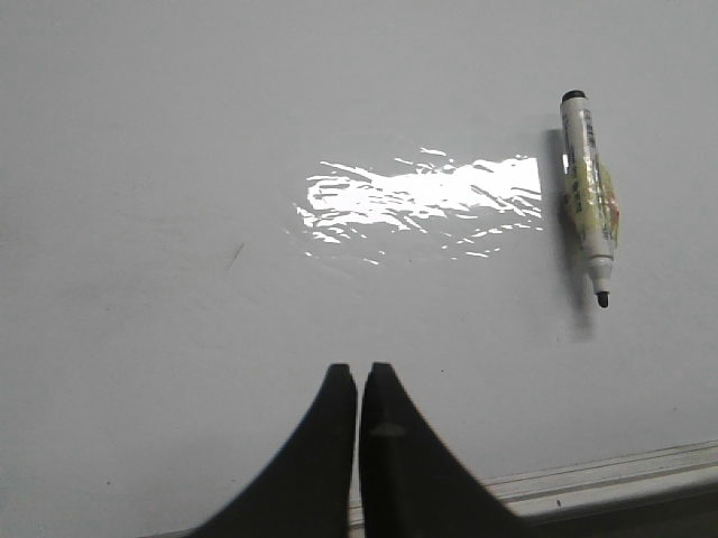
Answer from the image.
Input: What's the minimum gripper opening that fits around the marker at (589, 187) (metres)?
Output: 0.027 metres.
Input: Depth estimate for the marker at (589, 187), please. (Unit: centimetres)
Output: 29.5 centimetres.
